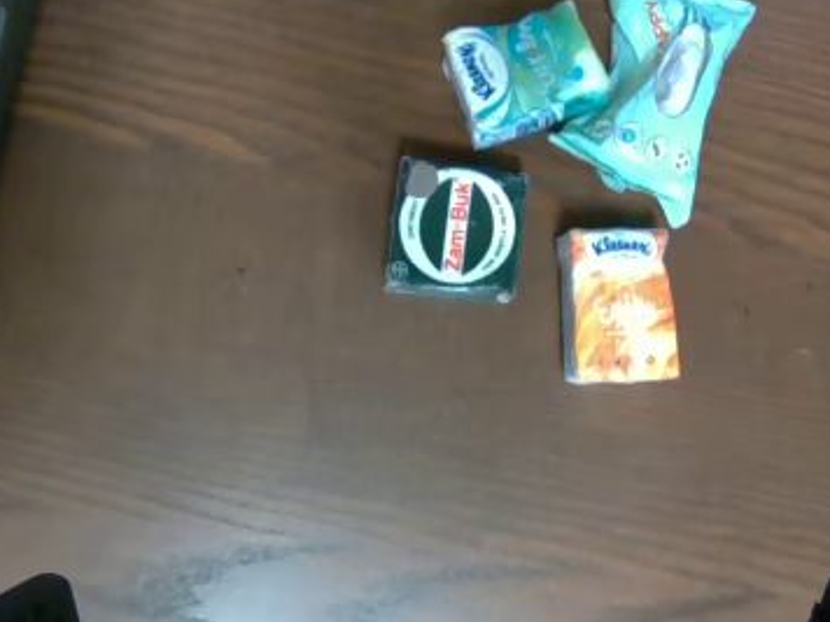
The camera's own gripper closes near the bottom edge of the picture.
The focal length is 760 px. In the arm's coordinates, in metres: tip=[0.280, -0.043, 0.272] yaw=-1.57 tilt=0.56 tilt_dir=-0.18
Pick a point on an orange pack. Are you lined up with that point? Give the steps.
Orange pack: at (616, 290)
Going straight down, the gripper lands at: (373, 474)
Gap right in the image ≈ 0.111 m
Gap up in the image ≈ 0.089 m
Image right, in the arm's axes = (cos(yaw), sin(yaw)) = (cos(-1.57), sin(-1.57)) = (0.001, -1.000)
Image up, in the arm's axes = (-sin(yaw), cos(yaw)) = (1.000, 0.001)
Move = gap right × image right + gap up × image up = 0.111 × (0.001, -1.000) + 0.089 × (1.000, 0.001) = (0.089, -0.111) m
New position = tip + move = (0.280, -0.043) + (0.089, -0.111) = (0.369, -0.154) m
Distance to move = √(0.089² + (-0.111)²) = 0.142 m
Lined up (within 0.02 m)? 0.142 ≥ 0.02, so no
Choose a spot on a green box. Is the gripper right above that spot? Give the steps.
Green box: at (462, 201)
Going straight down, the gripper lands at: (373, 474)
Gap right in the image ≈ 0.039 m
Gap up in the image ≈ 0.131 m
Image right, in the arm's axes = (cos(yaw), sin(yaw)) = (cos(-1.57), sin(-1.57)) = (0.001, -1.000)
Image up, in the arm's axes = (-sin(yaw), cos(yaw)) = (1.000, 0.001)
Move = gap right × image right + gap up × image up = 0.039 × (0.001, -1.000) + 0.131 × (1.000, 0.001) = (0.131, -0.039) m
New position = tip + move = (0.280, -0.043) + (0.131, -0.039) = (0.411, -0.082) m
Distance to move = √(0.131² + (-0.039)²) = 0.137 m
Lined up (within 0.02 m)? 0.137 ≥ 0.02, so no
